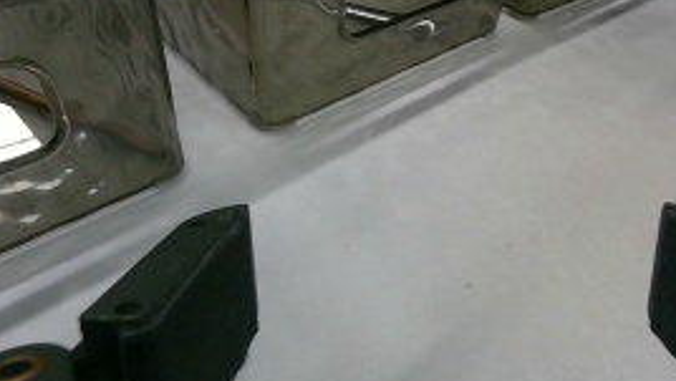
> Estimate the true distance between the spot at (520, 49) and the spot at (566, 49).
0.027 meters
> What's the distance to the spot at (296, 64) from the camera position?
0.202 meters
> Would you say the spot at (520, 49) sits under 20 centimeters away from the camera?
No
